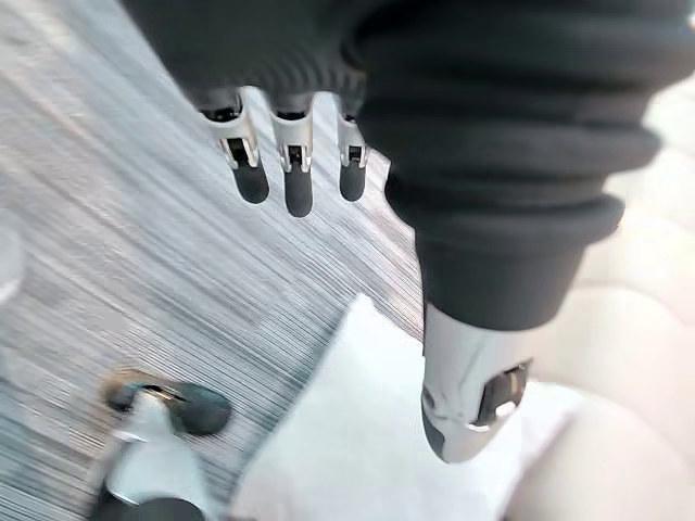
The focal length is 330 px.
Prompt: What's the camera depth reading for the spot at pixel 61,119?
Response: Depth: 48.3 cm.

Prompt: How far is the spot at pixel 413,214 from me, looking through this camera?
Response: It's 6.6 cm away.

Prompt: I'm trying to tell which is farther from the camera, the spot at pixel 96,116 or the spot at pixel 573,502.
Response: That's the spot at pixel 96,116.

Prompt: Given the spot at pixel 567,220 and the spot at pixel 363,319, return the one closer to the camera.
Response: The nearer one is the spot at pixel 567,220.

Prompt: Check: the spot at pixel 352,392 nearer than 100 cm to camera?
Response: Yes.

